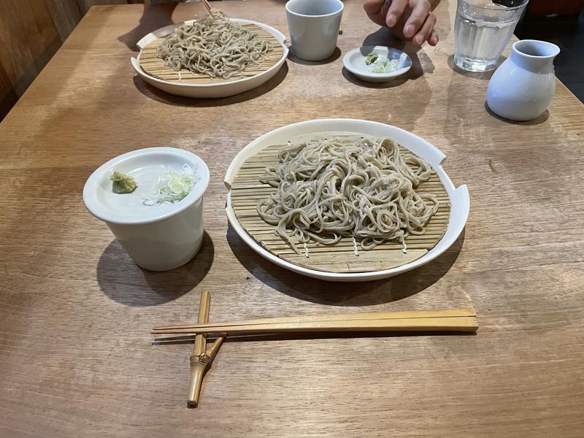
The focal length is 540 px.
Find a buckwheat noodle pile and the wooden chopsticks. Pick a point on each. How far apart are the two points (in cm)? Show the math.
Buckwheat noodle pile: pixel (347, 192), depth: about 45.8 cm
Wooden chopsticks: pixel (340, 323), depth: about 38.7 cm
Gap across the image: about 9.8 cm
Depth gap = 45.8 - 38.7 = 7.1 cm
Distance = sqrt(gap across the image^2 + depth gap^2) = sqrt(9.8^2 + 7.1^2) = 12.1 cm
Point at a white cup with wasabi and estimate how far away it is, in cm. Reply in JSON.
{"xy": [152, 204], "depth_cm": 39.7}
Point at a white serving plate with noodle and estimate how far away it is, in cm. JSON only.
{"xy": [369, 130], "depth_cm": 53.7}
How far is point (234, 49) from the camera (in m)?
0.66
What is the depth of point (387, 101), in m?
0.63
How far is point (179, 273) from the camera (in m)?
0.44
